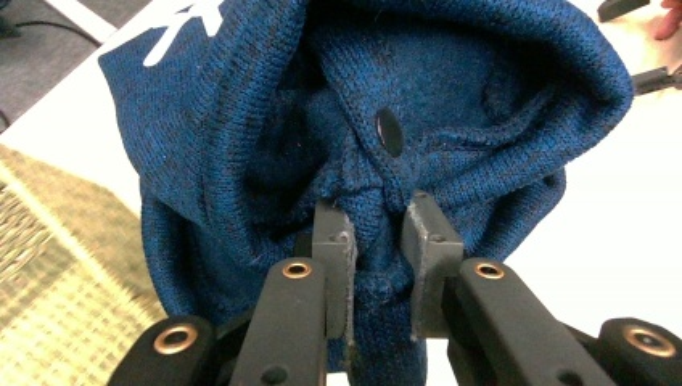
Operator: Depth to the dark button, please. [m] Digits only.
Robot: 0.088
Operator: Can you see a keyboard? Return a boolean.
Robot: False
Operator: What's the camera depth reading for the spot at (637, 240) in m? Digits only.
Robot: 0.297
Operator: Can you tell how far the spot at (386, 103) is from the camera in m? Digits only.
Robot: 0.088
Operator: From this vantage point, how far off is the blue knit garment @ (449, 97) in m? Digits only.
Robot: 0.097
